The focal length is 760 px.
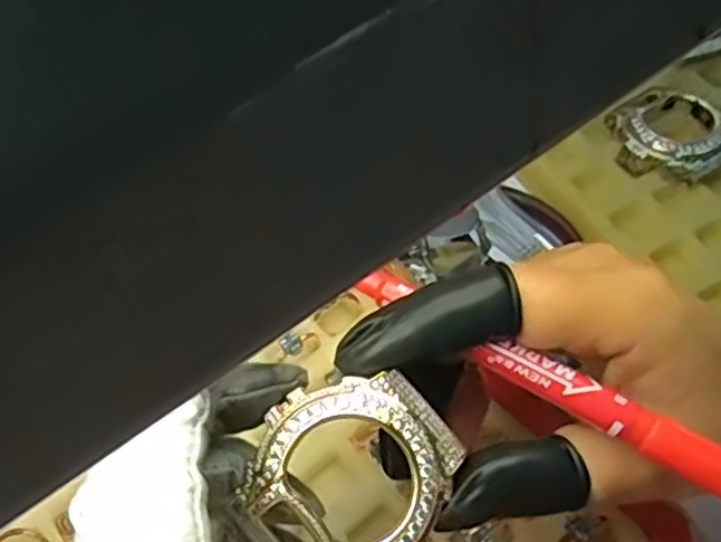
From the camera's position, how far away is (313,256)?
0.52m

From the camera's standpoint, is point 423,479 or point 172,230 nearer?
point 423,479

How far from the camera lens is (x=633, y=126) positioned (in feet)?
1.20

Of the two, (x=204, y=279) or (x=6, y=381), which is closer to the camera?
(x=6, y=381)

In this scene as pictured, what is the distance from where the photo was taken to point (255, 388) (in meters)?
0.18

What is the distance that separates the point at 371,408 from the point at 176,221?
370mm

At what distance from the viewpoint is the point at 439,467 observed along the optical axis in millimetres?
182

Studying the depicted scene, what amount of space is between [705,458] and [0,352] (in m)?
0.42

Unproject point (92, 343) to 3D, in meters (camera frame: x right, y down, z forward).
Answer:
(-0.182, 0.049, 0.497)

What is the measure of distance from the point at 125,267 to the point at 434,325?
0.37 metres

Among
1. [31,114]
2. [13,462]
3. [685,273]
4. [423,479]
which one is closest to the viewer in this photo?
[423,479]

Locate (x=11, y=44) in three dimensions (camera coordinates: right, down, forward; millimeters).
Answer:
(-226, -147, 485)

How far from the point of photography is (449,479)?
184 mm

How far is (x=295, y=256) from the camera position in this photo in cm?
52.5

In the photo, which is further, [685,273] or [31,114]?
[31,114]

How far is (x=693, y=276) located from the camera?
0.34 metres

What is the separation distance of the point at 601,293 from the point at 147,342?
0.38 m

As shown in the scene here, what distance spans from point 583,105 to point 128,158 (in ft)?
0.95

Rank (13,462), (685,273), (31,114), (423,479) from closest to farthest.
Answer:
1. (423,479)
2. (685,273)
3. (13,462)
4. (31,114)

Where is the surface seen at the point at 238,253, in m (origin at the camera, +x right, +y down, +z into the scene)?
(-0.085, -0.012, 0.525)

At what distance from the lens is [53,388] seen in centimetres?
47.8

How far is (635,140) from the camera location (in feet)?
1.19

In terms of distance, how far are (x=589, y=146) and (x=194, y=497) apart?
0.30 metres
